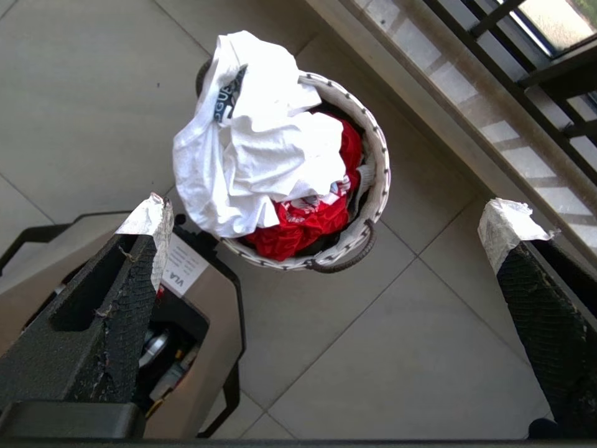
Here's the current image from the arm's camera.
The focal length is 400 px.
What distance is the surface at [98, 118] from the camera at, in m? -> 0.907 metres
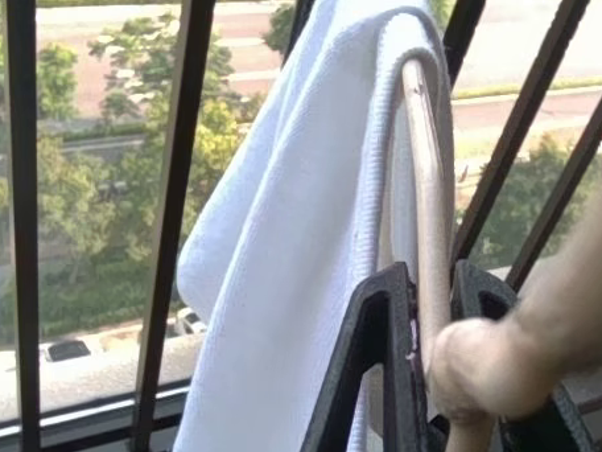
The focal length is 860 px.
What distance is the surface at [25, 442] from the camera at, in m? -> 1.105 metres
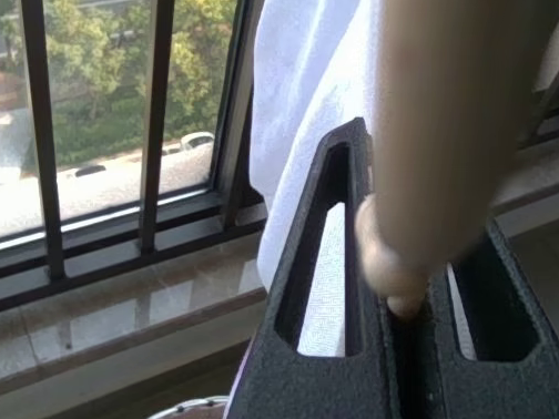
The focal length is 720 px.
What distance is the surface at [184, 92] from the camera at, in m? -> 0.822 metres
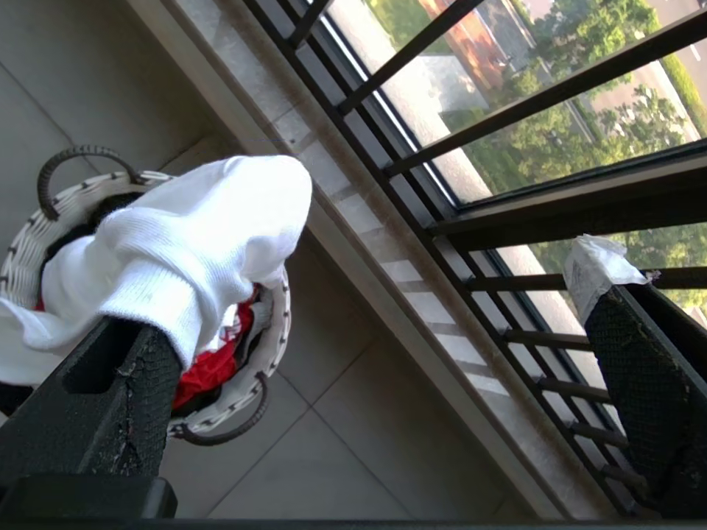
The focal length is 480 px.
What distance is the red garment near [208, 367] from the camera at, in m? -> 0.636 metres
